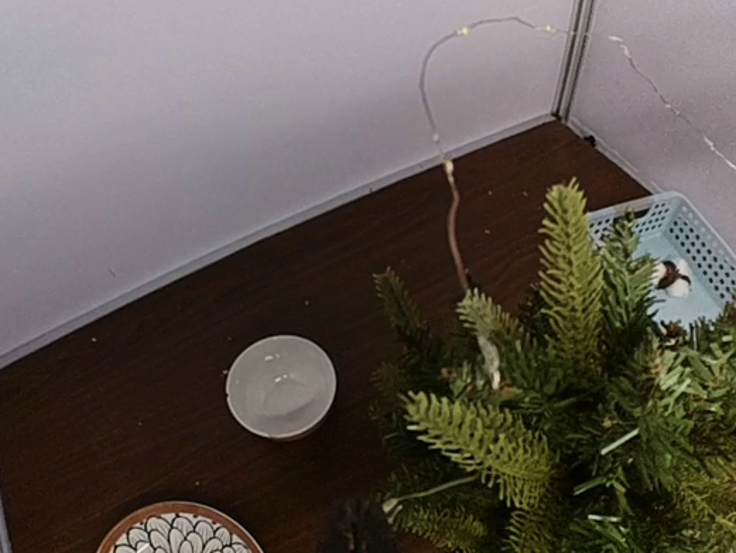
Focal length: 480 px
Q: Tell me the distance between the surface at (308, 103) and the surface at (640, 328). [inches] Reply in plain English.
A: Taking depth into account, the surface at (308, 103) and the surface at (640, 328) are 21.1 inches apart.
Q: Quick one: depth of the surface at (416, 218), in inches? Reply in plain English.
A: The distance from the camera to the surface at (416, 218) is 27.6 inches.
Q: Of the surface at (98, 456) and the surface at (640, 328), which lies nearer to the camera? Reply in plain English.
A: From the camera's viewpoint, the closer of the surface at (98, 456) and the surface at (640, 328) is the surface at (640, 328).
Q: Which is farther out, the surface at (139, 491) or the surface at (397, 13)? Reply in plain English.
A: Checking the surface at (139, 491) against the surface at (397, 13), the farther from the camera turns out to be the surface at (397, 13).
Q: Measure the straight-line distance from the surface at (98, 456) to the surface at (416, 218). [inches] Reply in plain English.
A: From the surface at (98, 456) to the surface at (416, 218) it is 21.5 inches.
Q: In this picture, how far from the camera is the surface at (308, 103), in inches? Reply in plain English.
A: The surface at (308, 103) sits 24.0 inches from the camera.
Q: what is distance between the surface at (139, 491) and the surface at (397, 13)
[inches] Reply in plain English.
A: The estimated distance from the surface at (397, 13) to the surface at (139, 491) is 26.8 inches.
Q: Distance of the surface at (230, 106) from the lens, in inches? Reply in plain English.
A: The surface at (230, 106) appears at a camera distance of 21.7 inches.
